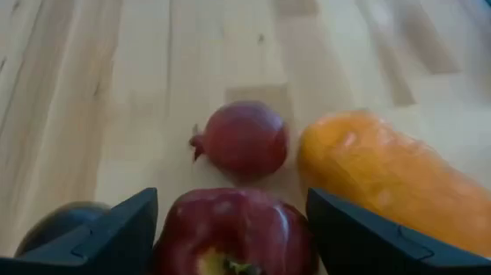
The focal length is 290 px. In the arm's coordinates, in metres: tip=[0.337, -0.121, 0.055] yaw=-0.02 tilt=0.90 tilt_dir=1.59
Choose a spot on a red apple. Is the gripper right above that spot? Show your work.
Red apple: pixel (230, 245)
Going straight down, the gripper lands at: (237, 200)
Error right in the image ≈ -0.004 m
Error up in the image ≈ -0.019 m
Image right, in the arm's axes = (cos(yaw), sin(yaw)) = (cos(-0.02), sin(-0.02)) = (1.000, -0.020)
Image up, in the arm's axes = (-sin(yaw), cos(yaw)) = (0.020, 1.000)
Move = error right · image right + error up · image up = -0.004 · (1.000, -0.020) + (-0.019) · (0.020, 1.000) = (-0.004, -0.019) m
Goal = tip + move = (0.337, -0.121) + (-0.004, -0.019) = (0.333, -0.140) m
Length of the move = √((-0.004)² + (-0.019)²) = 0.019 m
Lined up (within 0.02 m)? 0.019 < 0.02, so yes
